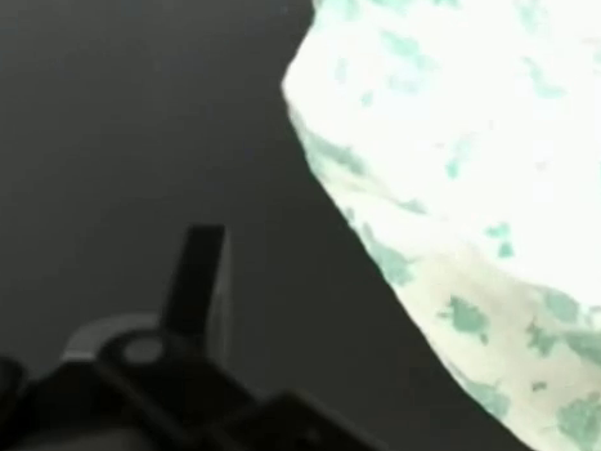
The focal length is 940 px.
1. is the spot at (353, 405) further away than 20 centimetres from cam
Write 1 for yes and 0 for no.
1
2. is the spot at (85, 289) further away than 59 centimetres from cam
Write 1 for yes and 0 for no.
0
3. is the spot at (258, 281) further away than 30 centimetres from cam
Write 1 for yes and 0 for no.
0
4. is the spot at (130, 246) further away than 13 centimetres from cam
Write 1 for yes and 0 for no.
1
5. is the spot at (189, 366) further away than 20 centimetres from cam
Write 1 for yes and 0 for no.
0
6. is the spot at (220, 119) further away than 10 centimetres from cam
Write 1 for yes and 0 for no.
1
